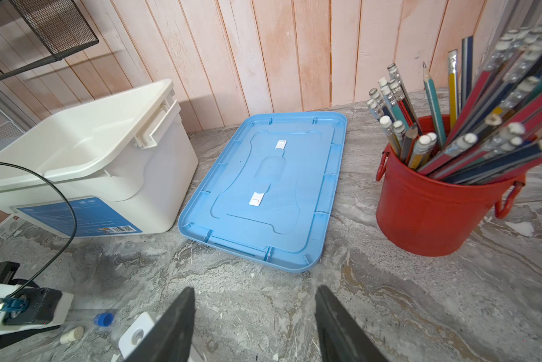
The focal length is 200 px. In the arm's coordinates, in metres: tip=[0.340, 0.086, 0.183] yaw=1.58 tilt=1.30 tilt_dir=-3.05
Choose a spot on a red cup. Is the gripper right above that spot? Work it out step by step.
Red cup: pixel (426, 207)
Going straight down, the gripper lands at: (300, 360)
Error right in the image ≈ 0.144 m
Error up in the image ≈ 0.088 m
Image right, in the arm's axes = (cos(yaw), sin(yaw)) = (cos(1.58), sin(1.58)) = (-0.009, 1.000)
Image up, in the arm's axes = (-sin(yaw), cos(yaw)) = (-1.000, -0.009)
Move = error right * image right + error up * image up = 0.144 * (-0.009, 1.000) + 0.088 * (-1.000, -0.009) = (-0.089, 0.143) m
Goal = tip + move = (0.340, 0.086) + (-0.089, 0.143) = (0.251, 0.229) m
Length of the move = sqrt((-0.089)^2 + 0.143^2) = 0.168 m
Lined up (within 0.02 m)? 0.168 >= 0.02, so no
